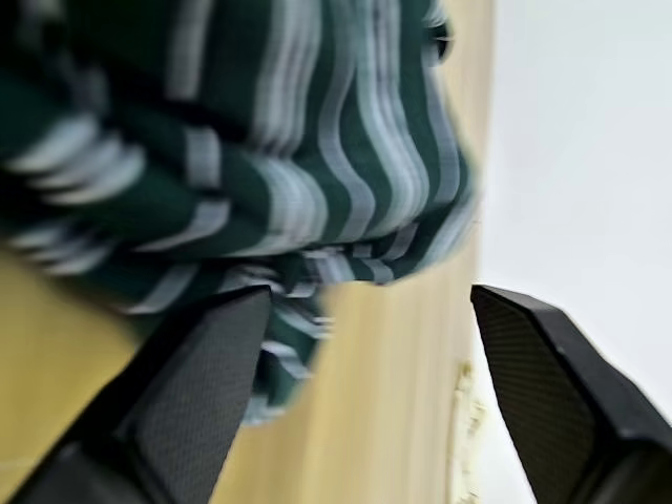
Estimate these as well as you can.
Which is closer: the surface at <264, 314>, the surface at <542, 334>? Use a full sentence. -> Looking at the surface at <264, 314> and the surface at <542, 334>, the camera sits closer to the surface at <542, 334>.
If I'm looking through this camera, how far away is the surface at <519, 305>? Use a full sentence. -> The camera sees the surface at <519, 305> at a depth of 7.3 cm.
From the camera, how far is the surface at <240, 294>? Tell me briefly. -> The depth of the surface at <240, 294> is 8.1 cm.
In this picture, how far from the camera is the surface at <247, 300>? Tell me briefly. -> The surface at <247, 300> is at a depth of 8.1 cm.
